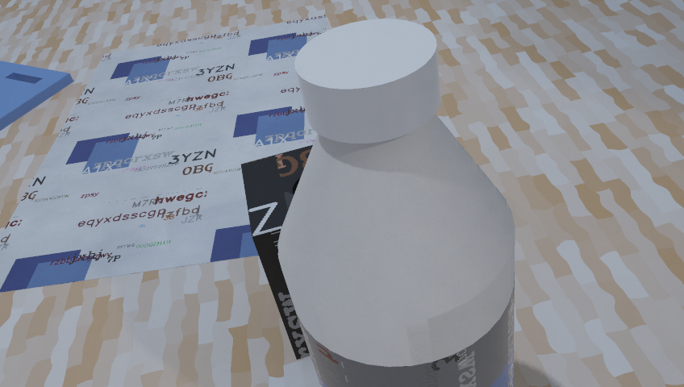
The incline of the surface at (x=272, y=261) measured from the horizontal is 90 degrees.
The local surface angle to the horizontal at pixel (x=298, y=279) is 62 degrees.
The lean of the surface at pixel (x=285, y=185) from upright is 90 degrees.
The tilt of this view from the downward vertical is 51 degrees.
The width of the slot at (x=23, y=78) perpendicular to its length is 0.009 meters.
